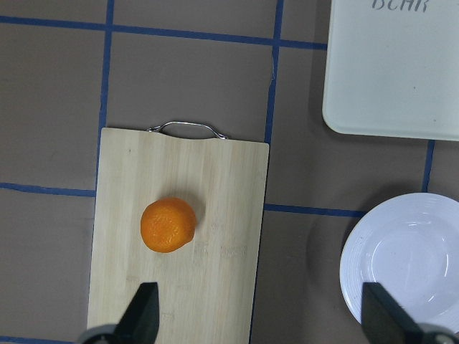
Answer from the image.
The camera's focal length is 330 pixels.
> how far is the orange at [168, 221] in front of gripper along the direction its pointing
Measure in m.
Still 0.254 m.
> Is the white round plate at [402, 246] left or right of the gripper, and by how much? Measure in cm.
Maybe 23.9 cm right.
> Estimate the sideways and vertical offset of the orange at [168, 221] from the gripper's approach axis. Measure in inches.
Move 3.7 in left and 1.3 in down.
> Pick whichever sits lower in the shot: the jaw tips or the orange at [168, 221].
In the shot, the jaw tips appear lower than the orange at [168, 221].
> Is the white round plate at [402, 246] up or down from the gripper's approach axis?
Move down.
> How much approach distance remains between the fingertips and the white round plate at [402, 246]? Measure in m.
0.326 m ahead.
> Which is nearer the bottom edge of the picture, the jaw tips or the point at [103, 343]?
The point at [103, 343] is nearer the bottom of the picture than the jaw tips.
